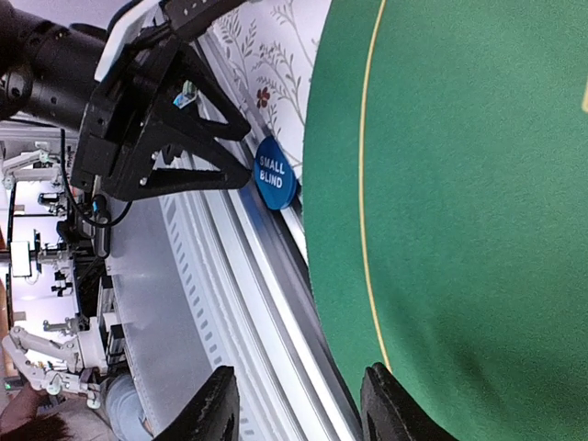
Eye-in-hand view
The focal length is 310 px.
| the spot at pixel 252,45 camera distance | 8 inches |
| deeper of the spot at pixel 397,84 and the spot at pixel 286,209 | the spot at pixel 286,209 |
| depth at the spot at pixel 150,363 | 16 inches |
